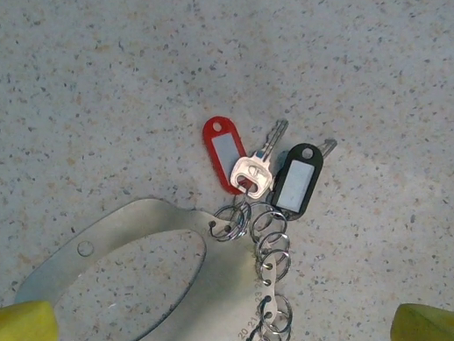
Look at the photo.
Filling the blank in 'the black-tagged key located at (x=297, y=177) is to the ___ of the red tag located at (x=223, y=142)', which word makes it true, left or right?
Right.
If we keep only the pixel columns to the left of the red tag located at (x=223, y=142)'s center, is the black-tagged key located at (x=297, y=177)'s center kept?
No.
